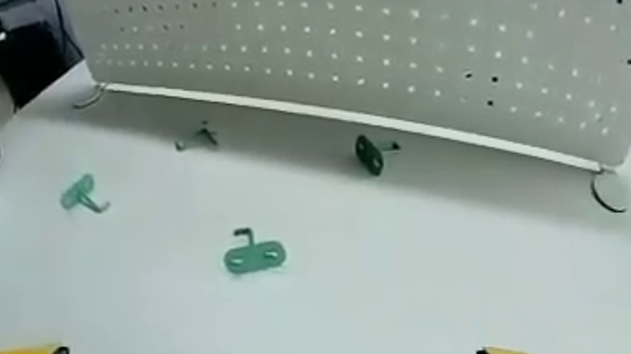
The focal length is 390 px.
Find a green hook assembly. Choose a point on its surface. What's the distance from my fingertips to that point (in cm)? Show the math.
Where the fingertips would meet: at (299, 329), depth: about 12.8 cm
Green hook assembly: at (257, 255), depth: about 27.6 cm
Forward = object depth - fingertip depth = 27.6 - 12.8 = 14.8 cm
Right of the fingertips: about -1.9 cm
Down from the fingertips: about 0.4 cm
Straight-line distance = sqrt(forward^2 + right^2 + down^2) = sqrt(14.8^2 + (-1.9)^2 + 0.4^2) = 14.9 cm
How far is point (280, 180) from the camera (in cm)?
35.1
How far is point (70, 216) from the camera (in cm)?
35.6
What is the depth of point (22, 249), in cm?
33.1
